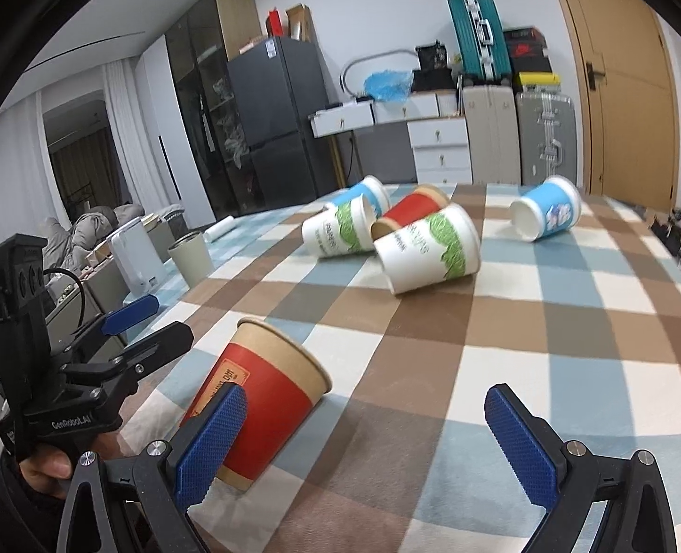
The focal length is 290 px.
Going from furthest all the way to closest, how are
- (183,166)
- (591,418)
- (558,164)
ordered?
1. (183,166)
2. (558,164)
3. (591,418)

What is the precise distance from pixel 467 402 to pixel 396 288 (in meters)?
0.124

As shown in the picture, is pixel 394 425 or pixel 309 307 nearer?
pixel 394 425

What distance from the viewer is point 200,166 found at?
3.210 meters

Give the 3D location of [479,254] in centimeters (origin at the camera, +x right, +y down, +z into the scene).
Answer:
(12.1, -2.1, 23.2)

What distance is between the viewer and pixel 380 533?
0.324 ft

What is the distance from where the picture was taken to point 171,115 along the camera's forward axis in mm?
3002

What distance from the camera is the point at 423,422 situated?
151mm

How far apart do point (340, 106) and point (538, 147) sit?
1.411m

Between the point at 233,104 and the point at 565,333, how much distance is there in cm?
324.3

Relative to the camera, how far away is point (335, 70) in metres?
2.211

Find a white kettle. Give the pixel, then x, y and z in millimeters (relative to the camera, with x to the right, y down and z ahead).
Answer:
(136,260), at (-641, -68, 741)

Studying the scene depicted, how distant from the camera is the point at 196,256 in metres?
0.586

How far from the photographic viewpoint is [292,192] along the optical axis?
2426 millimetres

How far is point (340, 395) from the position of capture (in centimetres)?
18.5

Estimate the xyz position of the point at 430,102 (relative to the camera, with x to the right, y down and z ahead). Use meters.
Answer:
(0.550, -1.145, 1.560)

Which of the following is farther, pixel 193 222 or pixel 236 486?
pixel 193 222

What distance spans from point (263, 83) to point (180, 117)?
179.7 centimetres
